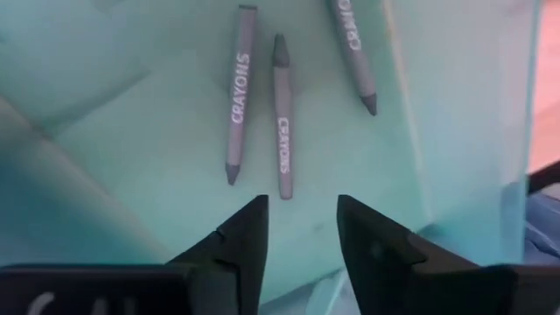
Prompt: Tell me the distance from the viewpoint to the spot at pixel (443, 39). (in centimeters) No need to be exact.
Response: 14 centimeters.

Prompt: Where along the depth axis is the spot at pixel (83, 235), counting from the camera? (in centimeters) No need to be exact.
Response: 15 centimeters.

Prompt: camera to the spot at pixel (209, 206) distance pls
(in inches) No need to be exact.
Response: 7 inches.

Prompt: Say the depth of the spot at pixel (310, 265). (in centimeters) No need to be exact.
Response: 22 centimeters.

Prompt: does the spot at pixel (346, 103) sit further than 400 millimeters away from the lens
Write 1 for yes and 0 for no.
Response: 0

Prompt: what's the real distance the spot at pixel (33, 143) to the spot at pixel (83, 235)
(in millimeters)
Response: 54 millimeters.

